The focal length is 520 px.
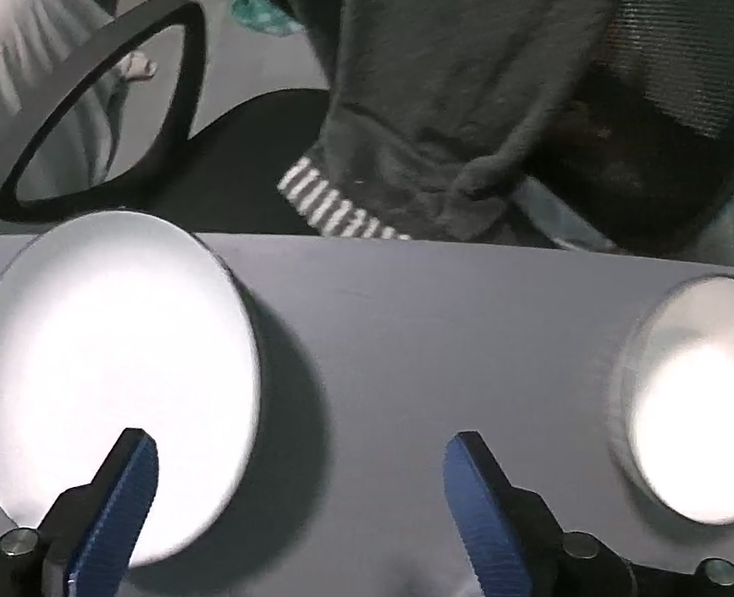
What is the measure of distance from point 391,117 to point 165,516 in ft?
1.226

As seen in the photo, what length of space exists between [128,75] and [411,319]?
1.130 metres

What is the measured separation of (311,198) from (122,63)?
87.6 centimetres

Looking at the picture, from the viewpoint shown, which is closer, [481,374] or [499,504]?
[499,504]

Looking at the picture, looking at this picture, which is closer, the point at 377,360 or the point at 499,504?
the point at 499,504

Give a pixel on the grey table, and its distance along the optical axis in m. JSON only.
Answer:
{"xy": [406, 354], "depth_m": 0.252}

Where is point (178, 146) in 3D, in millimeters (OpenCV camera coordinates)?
(-202, -168, 526)

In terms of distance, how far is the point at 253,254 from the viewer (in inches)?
10.43

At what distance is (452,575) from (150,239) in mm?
221

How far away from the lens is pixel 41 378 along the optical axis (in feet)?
0.807

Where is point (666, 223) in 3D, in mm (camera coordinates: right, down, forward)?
(200, -50, 304)

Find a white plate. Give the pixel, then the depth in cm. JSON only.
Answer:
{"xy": [114, 384], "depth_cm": 24.9}

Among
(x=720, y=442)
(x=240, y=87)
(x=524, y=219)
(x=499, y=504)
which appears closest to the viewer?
(x=499, y=504)

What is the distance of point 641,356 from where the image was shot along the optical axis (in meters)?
0.209

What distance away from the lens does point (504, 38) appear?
0.318 metres

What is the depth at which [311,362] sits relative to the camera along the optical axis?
253 millimetres

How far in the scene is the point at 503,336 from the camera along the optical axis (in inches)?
9.90

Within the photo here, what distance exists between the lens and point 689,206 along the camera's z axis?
275 mm

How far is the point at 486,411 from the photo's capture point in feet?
0.801
